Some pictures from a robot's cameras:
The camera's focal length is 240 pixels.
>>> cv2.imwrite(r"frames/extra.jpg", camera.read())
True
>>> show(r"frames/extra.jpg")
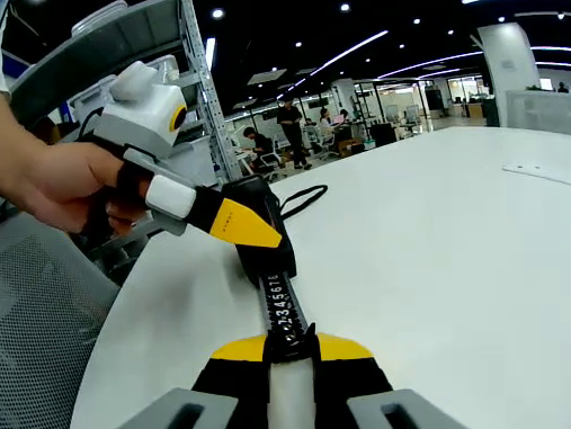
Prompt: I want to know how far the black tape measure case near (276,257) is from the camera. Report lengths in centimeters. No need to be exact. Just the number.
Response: 18

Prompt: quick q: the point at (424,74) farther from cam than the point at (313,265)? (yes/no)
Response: Yes

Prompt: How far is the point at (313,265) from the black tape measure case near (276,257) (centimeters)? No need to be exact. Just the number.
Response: 4

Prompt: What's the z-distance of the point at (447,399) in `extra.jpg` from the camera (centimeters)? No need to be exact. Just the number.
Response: 6

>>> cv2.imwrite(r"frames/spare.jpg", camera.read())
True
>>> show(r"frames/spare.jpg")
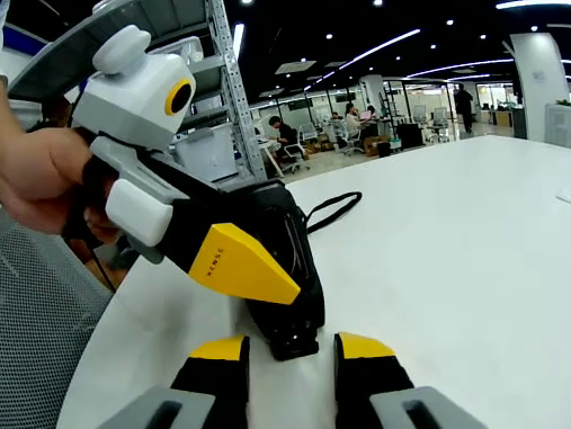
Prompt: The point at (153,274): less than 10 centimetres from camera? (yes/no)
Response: No

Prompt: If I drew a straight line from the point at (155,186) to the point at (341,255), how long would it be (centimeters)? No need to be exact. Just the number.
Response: 16

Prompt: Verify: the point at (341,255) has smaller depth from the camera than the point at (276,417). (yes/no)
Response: No

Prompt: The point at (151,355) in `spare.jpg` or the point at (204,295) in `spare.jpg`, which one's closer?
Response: point at (151,355) in `spare.jpg`

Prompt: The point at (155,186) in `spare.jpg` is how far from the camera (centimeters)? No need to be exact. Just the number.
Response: 10

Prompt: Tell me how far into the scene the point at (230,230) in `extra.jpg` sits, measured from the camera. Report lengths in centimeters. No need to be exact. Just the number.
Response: 16

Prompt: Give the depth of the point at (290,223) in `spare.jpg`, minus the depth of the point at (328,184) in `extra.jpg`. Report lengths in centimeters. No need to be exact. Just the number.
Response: -31

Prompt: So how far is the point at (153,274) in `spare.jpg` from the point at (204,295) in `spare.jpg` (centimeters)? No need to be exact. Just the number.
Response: 12

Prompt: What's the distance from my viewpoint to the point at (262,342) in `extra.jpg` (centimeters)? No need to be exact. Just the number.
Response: 9

